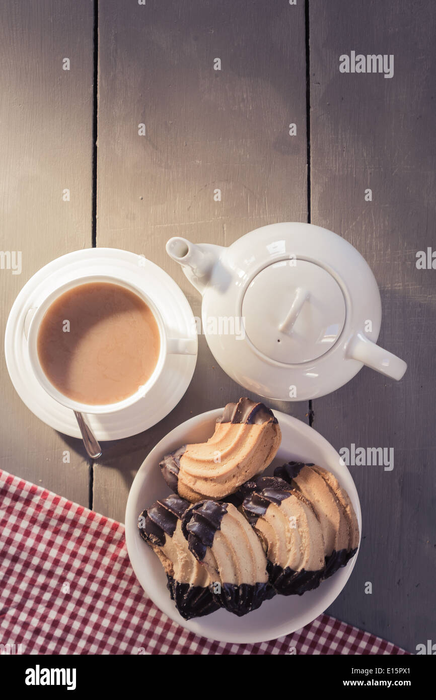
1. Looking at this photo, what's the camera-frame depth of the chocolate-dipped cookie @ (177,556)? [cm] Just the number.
59.1
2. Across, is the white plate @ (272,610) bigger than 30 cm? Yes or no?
No
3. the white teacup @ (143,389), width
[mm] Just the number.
106
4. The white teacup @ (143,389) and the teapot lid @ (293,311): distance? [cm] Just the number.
15.0
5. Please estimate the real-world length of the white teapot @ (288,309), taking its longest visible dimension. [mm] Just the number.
187
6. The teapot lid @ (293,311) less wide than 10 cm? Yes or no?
Yes
